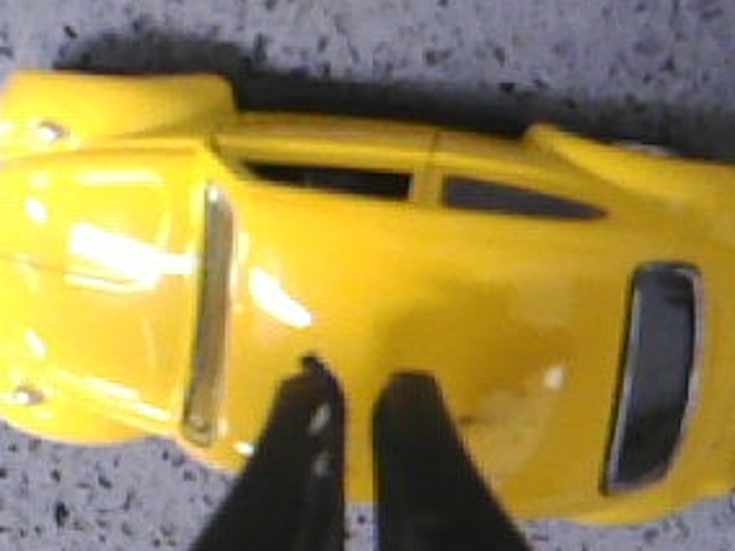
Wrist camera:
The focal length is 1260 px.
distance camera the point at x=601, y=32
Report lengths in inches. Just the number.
6.5
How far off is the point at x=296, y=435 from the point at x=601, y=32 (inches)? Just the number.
3.4
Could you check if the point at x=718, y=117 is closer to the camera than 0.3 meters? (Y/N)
Y
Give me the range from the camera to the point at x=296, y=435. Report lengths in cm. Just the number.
10.3
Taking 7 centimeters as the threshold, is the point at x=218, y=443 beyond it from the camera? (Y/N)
Y
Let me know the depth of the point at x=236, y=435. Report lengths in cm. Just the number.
14.6
